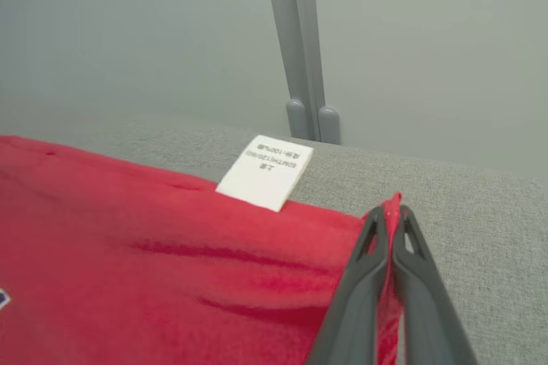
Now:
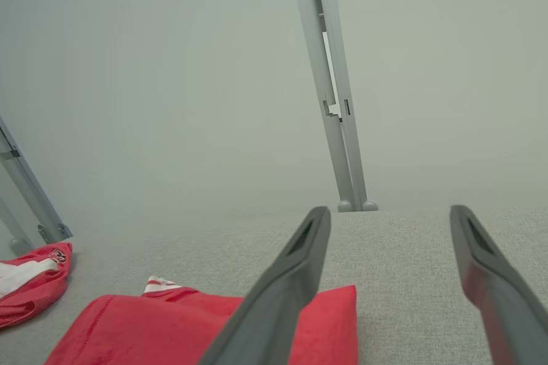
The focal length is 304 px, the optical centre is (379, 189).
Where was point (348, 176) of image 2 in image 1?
[302, 67]
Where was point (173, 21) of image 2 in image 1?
out of view
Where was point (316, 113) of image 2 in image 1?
out of view
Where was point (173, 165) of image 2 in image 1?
[61, 3]
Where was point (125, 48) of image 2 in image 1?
out of view
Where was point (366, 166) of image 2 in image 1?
[327, 57]
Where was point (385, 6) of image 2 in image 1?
out of view
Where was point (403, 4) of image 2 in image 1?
out of view
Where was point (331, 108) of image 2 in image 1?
out of view
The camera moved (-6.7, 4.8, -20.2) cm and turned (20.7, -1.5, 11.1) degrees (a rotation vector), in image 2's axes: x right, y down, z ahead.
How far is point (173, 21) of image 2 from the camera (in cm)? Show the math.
Same point in image 1: out of view, so can't triangulate
Depth ≈ 68.2 cm
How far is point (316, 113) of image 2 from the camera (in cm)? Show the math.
Same point in image 1: out of view, so can't triangulate
Depth ≈ 73.7 cm
